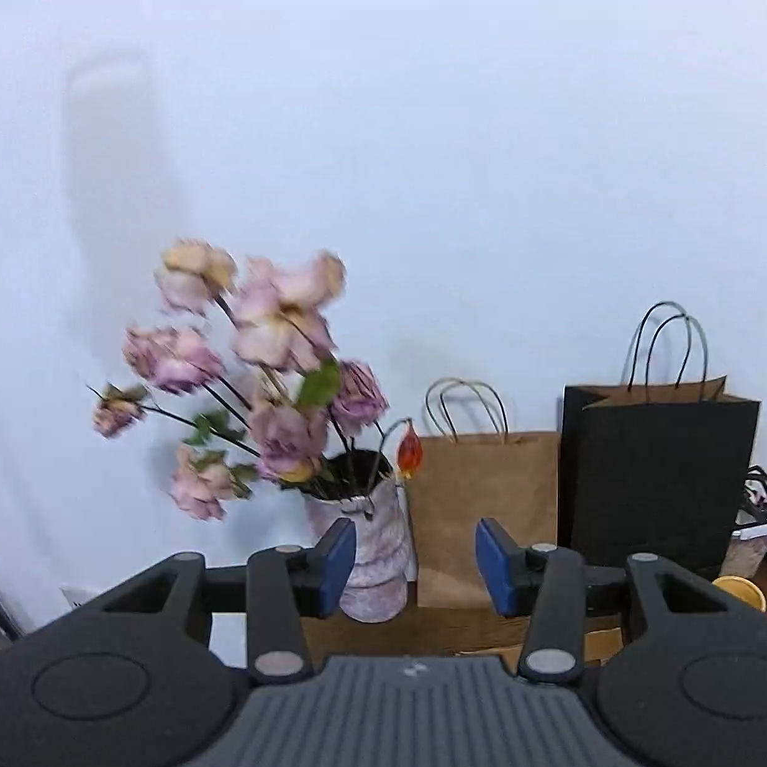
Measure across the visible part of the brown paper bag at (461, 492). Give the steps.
Real span ~ 20.5 cm
Opposite edges: (407, 491), (557, 496)
Apparent span = sqrt((557 - 407)**2 + (496 - 491)**2) = 150 px
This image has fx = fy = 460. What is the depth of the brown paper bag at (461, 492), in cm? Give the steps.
Distance = focal length * real span / apparent span = 460 * 20.5 / 150 = 62.9 cm
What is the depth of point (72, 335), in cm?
61.9
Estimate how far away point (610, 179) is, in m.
0.478
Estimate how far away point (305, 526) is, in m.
0.731
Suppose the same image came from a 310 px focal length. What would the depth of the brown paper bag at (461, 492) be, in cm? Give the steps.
Distance = focal length * real span / apparent span = 310 * 20.5 / 150 = 42.4 cm
